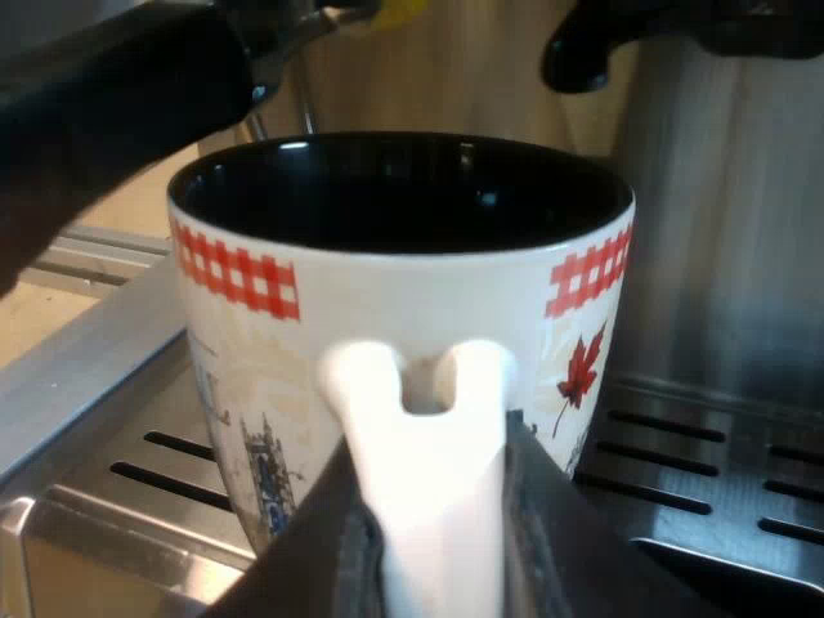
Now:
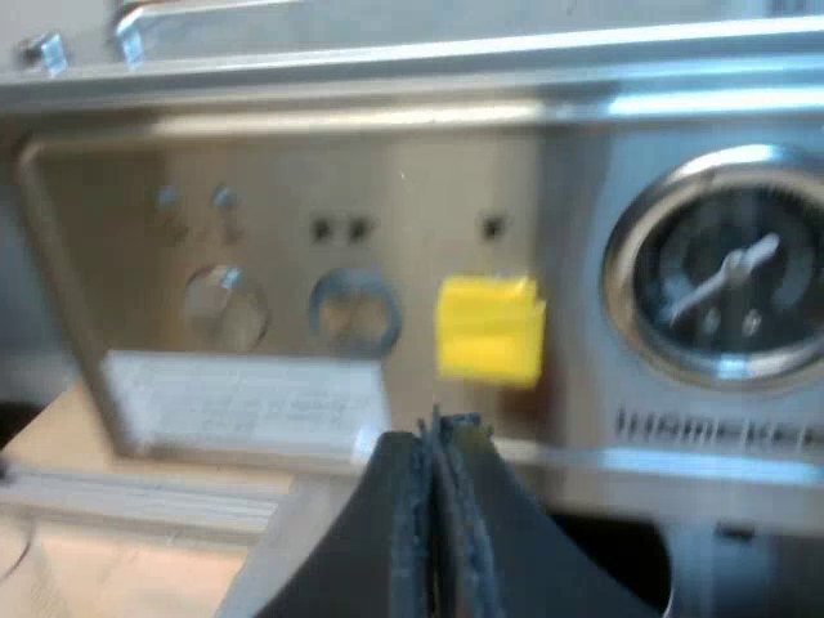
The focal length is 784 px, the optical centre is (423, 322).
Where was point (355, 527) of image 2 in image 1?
on the gripper
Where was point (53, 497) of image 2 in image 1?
out of view
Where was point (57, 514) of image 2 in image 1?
out of view
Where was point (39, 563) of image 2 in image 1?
out of view
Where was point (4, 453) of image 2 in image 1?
out of view
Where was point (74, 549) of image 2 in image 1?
out of view
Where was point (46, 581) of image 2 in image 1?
out of view
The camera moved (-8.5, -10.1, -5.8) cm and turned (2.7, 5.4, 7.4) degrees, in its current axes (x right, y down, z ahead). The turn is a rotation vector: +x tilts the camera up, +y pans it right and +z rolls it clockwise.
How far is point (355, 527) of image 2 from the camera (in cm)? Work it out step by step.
Same point in image 1: it moves with the camera, so can't triangulate
Depth by eye ≈ 9.1 cm
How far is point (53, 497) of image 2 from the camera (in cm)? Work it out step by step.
Same point in image 1: out of view, so can't triangulate
Depth by eye ≈ 53.6 cm
